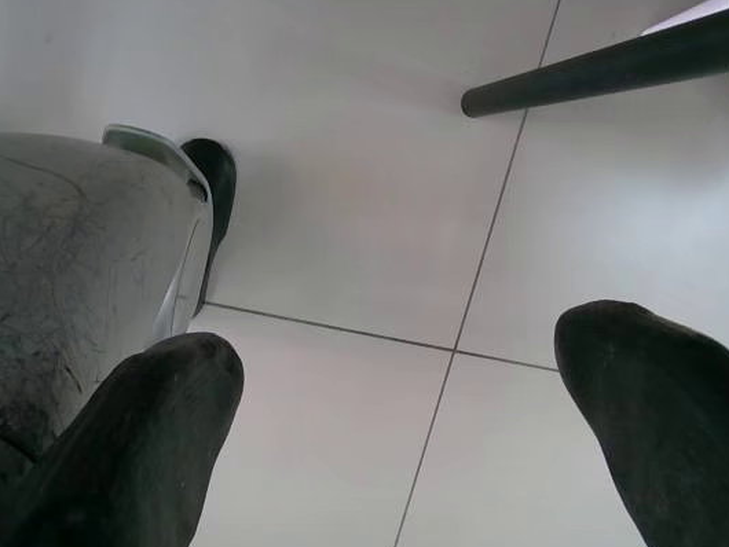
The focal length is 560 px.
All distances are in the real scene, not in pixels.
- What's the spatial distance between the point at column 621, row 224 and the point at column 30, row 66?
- 0.642 meters
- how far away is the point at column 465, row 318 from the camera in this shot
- 0.652 meters
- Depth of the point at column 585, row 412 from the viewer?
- 0.098 meters
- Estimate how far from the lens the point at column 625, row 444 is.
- 0.084 meters
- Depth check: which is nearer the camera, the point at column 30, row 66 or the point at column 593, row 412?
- the point at column 593, row 412
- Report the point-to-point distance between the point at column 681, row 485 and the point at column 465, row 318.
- 0.587 meters
